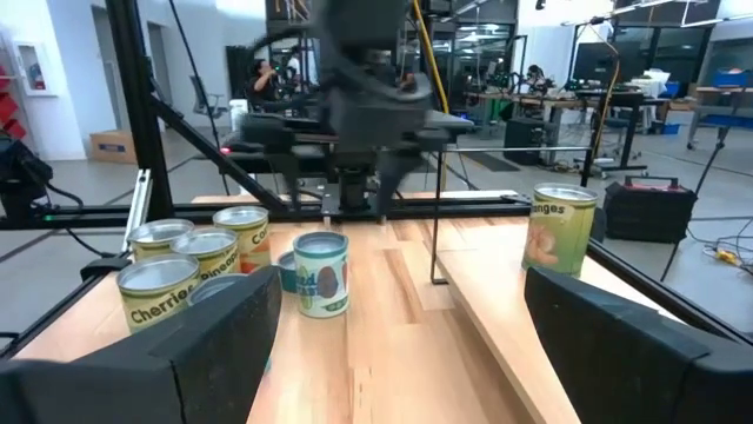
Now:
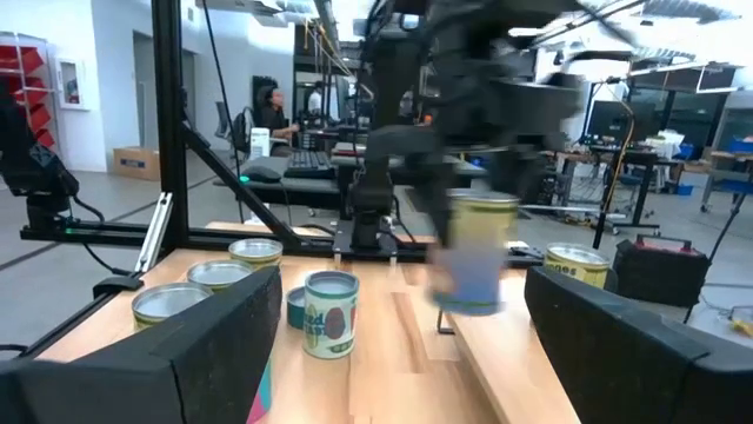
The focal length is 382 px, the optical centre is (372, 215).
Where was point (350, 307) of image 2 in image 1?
[341, 265]
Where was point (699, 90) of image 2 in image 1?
[684, 24]
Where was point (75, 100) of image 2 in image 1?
[41, 86]
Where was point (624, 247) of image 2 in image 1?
[612, 190]
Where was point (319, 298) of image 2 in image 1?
[309, 259]
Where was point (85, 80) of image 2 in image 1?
[48, 64]
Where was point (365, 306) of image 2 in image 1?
[357, 265]
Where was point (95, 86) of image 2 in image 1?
[60, 69]
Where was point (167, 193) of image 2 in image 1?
[145, 170]
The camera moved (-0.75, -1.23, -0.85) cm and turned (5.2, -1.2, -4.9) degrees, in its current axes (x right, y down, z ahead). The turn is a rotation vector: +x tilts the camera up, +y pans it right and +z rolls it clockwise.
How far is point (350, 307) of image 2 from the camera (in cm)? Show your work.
Match in image 1: (341, 265)
Lens distortion: small
Corrected for the turn = (341, 265) rotated by (-5.2, 1.2, 4.9) degrees = (343, 298)
Shift in y = 298 - 307 = -9 px, too small to triangulate
Depth ≈ 43.1 cm
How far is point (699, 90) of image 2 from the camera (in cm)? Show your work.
Match in image 1: (684, 24)
Lens distortion: small
Corrected for the turn = (684, 24) rotated by (-5.2, 1.2, 4.9) degrees = (699, 89)
Shift in y = 89 - 90 = -1 px, too small to triangulate
Depth ≈ 416.6 cm
